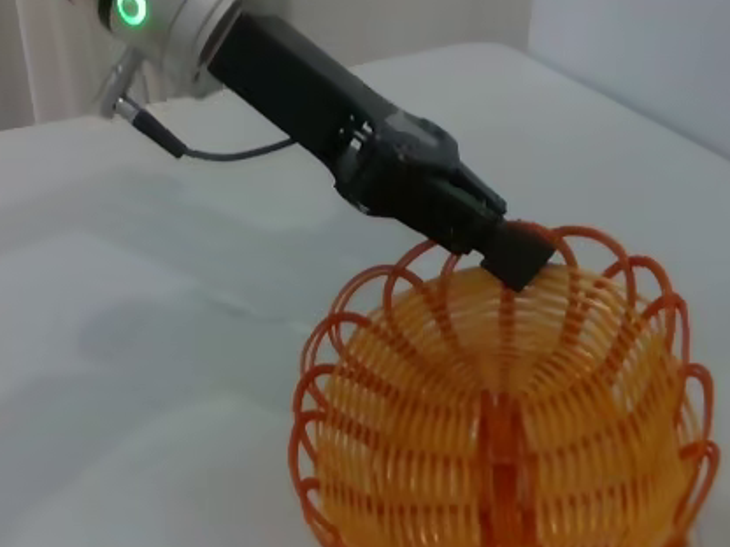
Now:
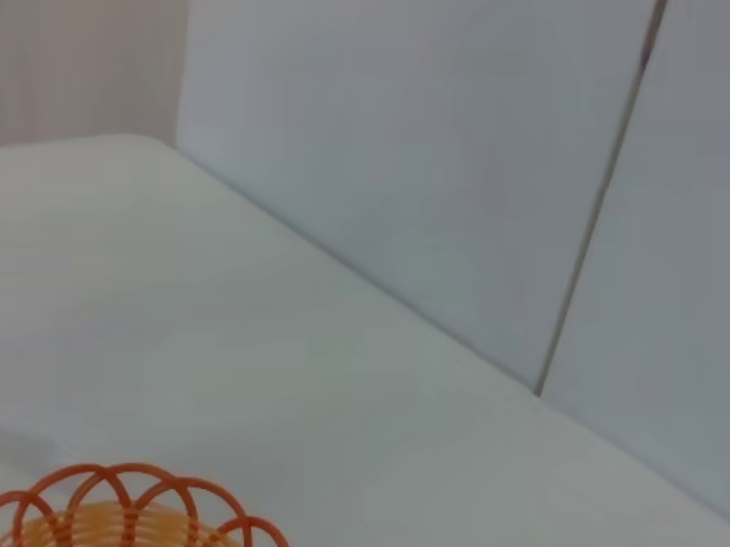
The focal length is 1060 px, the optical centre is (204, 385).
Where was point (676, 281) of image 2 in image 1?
out of view
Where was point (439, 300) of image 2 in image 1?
out of view
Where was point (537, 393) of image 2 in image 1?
out of view
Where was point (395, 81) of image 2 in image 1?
out of view
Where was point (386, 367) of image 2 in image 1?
out of view
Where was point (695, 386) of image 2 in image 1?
out of view
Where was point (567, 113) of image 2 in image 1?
out of view
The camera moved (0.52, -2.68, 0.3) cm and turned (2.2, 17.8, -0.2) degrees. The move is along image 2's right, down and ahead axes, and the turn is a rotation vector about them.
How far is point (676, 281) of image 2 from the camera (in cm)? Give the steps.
Same point in image 1: out of view, so can't triangulate
Depth by eye ≈ 47.6 cm
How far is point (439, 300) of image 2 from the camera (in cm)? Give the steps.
Same point in image 1: out of view, so can't triangulate
Depth by eye ≈ 60.8 cm
